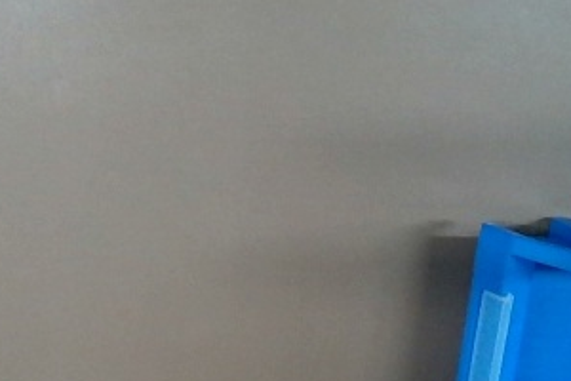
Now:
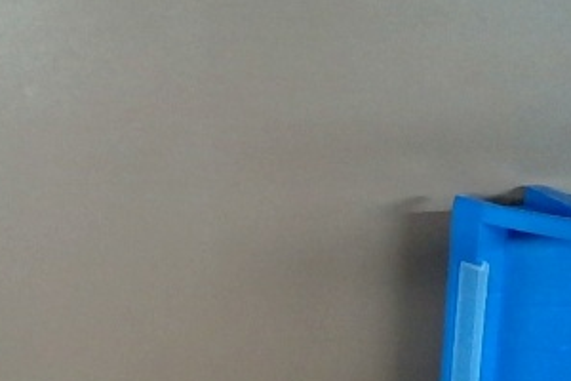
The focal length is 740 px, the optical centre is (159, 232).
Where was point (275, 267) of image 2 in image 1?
[293, 281]
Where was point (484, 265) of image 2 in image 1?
[508, 297]
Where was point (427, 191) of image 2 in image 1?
[452, 215]
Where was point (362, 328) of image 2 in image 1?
[376, 348]
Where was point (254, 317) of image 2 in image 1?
[268, 330]
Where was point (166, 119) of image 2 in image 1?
[195, 124]
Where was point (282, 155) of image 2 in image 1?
[310, 169]
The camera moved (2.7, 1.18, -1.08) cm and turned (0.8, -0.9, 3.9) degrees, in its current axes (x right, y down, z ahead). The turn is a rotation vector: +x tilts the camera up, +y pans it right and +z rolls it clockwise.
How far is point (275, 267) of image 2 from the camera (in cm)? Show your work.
Same point in image 1: (293, 281)
Lens distortion: small
Corrected for the turn = (293, 281) rotated by (-0.8, 0.9, -3.9) degrees = (309, 282)
Parallax in x = 309 − 275 = 34 px
Pixels from centre = 309 − 159 = 150 px
Depth = (focal length × move right − pixels from centre × move ahead) ÷ parallax = (740 × 2.7 − 150 × (-1.08)) ÷ 34 = (1998 − (-162)) ÷ 34 = 2160 ÷ 34 = 63.5 cm
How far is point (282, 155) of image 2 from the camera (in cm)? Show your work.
Same point in image 1: (310, 169)
Lens distortion: small
Corrected for the turn = (310, 169) rotated by (-0.8, 0.9, -3.9) degrees = (318, 169)
Parallax in x = 318 − 282 = 36 px
Pixels from centre = 318 − 159 = 159 px
Depth = (focal length × move right − pixels from centre × move ahead) ÷ parallax = (740 × 2.7 − 159 × (-1.08)) ÷ 36 = (1998 − (-171.72)) ÷ 36 = 2169.72 ÷ 36 = 60.3 cm
